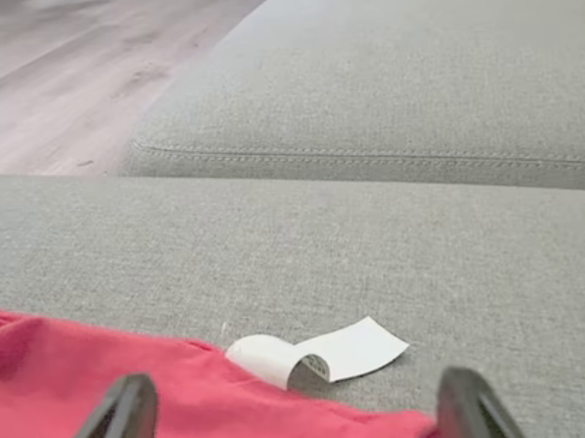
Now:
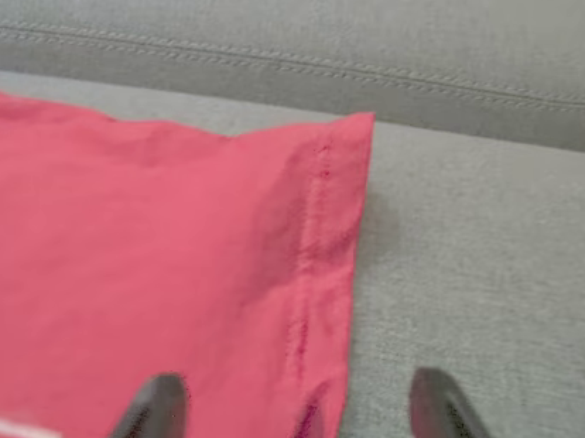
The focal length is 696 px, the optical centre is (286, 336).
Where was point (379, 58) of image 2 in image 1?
[539, 148]
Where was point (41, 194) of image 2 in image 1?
[377, 244]
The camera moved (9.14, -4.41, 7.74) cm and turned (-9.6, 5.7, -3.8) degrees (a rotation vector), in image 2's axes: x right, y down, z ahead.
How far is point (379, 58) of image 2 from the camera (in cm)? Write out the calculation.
Match in image 1: (539, 148)
Lens distortion: small
Corrected for the turn = (539, 148) rotated by (9.6, -5.7, 3.8) degrees = (491, 40)
Parallax in x = 491 − 379 = 112 px
Pixels from centre = 491 − 286 = 205 px
Depth = (focal length × move right − pixels from centre × move ahead) ÷ parallax = (696 × 9.14 − 205 × 7.74) ÷ 112 = (6361.44 − 1586.7) ÷ 112 = 4774.74 ÷ 112 = 42.6 cm
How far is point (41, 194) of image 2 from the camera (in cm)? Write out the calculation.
Match in image 1: (377, 244)
Lens distortion: small
Corrected for the turn = (377, 244) rotated by (9.6, -5.7, 3.8) degrees = (319, 127)
Parallax in x = 319 − 41 = 278 px
Pixels from centre = 319 − 286 = 33 px
Depth = (focal length × move right − pixels from centre × move ahead) ÷ parallax = (696 × 9.14 − 33 × 7.74) ÷ 278 = (6361.44 − 255.42) ÷ 278 = 6106.02 ÷ 278 = 22.0 cm
